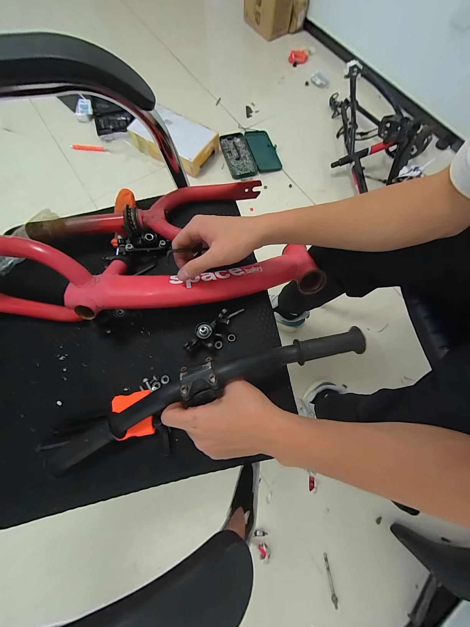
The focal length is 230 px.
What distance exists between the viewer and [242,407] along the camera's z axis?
0.773 feet

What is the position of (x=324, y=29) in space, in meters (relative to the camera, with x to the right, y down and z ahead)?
(0.509, -1.609, 1.289)

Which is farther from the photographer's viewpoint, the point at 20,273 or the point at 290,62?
the point at 290,62

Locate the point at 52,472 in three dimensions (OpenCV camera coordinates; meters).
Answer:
(-0.212, 0.184, 0.264)

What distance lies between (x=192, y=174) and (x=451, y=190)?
98.7 centimetres

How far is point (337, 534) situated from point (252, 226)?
888 millimetres

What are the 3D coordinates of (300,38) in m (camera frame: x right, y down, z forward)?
(0.388, -1.625, 1.343)

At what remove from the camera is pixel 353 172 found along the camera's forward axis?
1.000 metres

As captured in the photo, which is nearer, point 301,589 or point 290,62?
point 301,589

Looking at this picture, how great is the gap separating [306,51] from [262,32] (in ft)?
1.057

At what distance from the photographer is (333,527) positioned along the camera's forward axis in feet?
2.178

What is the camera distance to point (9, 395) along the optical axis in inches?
12.78

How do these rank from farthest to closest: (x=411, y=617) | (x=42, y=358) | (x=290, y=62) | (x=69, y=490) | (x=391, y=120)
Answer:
(x=290, y=62) > (x=391, y=120) > (x=411, y=617) > (x=42, y=358) > (x=69, y=490)

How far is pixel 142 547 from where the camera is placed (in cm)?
63.1

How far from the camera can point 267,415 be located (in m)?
0.236

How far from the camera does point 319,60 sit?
4.116ft

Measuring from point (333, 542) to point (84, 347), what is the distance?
85.7 cm

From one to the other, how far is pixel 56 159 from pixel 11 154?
0.505ft

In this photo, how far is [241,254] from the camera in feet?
0.943

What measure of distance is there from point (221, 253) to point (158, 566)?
2.664 ft

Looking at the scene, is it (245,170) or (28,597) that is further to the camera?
(245,170)

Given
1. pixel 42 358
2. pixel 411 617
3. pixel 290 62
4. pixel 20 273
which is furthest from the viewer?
pixel 290 62

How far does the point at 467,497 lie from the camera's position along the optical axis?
192mm
